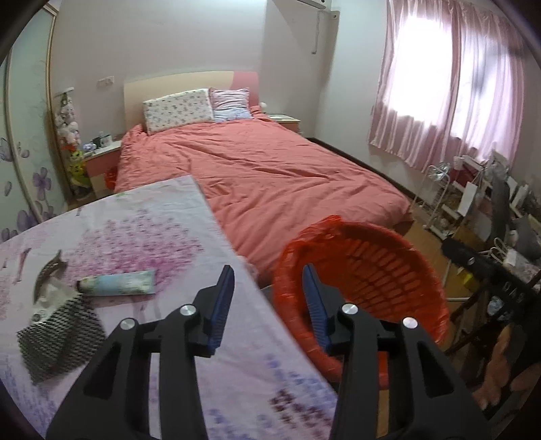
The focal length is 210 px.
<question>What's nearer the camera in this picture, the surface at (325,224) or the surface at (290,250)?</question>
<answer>the surface at (290,250)</answer>
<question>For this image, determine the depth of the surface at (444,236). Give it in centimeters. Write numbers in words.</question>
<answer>one hundred thirty-four centimetres</answer>
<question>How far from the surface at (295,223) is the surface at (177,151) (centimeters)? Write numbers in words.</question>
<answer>ninety-five centimetres</answer>
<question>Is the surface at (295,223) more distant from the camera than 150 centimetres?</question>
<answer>no</answer>
